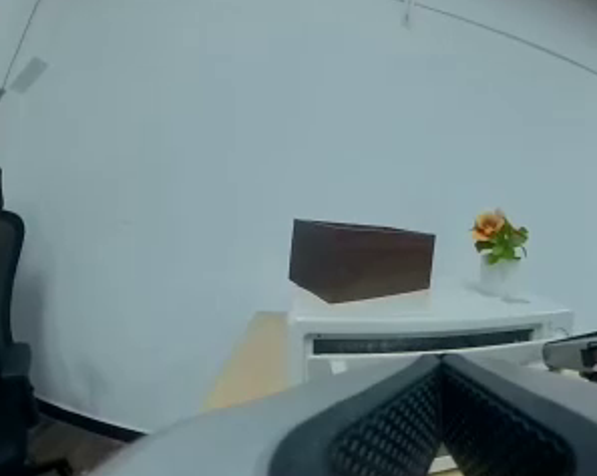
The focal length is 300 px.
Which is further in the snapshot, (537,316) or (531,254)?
(531,254)

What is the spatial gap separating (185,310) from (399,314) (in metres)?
1.09

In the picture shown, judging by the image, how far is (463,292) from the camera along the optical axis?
0.46 metres

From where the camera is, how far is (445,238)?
1145mm

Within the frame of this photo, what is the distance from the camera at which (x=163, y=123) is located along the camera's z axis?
124.4 cm

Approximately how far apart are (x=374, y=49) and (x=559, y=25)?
111.6 centimetres

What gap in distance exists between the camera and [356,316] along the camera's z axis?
0.36 meters

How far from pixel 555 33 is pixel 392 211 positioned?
4.504ft

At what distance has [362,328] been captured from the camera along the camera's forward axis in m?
0.35

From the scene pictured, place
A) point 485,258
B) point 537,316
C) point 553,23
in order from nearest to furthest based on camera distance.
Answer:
point 537,316, point 485,258, point 553,23

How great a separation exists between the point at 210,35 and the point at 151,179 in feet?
2.07

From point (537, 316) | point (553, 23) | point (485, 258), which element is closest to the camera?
point (537, 316)

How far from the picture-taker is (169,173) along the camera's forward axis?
125.1 cm

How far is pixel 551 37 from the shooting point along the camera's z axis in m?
1.00

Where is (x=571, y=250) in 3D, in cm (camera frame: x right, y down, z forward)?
(130.1, 9.2, 107.4)

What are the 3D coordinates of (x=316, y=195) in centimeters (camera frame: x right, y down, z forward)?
(6.5, -16.1, 119.1)

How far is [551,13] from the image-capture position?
38.79 inches

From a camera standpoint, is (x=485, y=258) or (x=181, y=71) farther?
(x=181, y=71)

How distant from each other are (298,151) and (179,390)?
3.611 feet

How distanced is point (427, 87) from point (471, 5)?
1.818ft

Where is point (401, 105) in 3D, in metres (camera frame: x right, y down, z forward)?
(0.388, -0.550, 1.130)

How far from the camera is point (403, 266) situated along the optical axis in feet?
1.48

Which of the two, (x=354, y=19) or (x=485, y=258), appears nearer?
(x=485, y=258)
